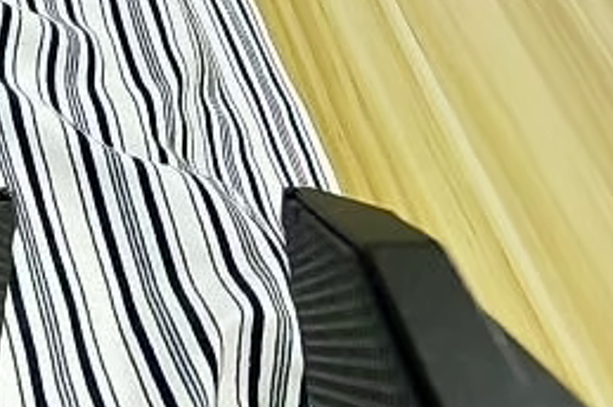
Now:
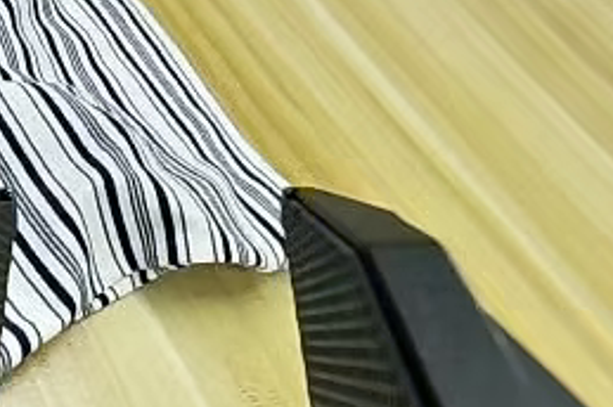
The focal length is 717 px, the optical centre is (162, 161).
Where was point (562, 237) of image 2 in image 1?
out of view
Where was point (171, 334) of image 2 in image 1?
out of view
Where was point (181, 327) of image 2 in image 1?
out of view
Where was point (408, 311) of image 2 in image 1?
on the gripper
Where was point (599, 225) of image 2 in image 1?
out of view
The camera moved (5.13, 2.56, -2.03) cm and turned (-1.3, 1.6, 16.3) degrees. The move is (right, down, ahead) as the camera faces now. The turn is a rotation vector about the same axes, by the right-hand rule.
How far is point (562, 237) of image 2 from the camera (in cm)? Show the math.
Match in image 1: out of view, so can't triangulate
Depth ≈ 35.6 cm
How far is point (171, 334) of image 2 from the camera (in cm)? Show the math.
Match in image 1: out of view, so can't triangulate
Depth ≈ 23.9 cm
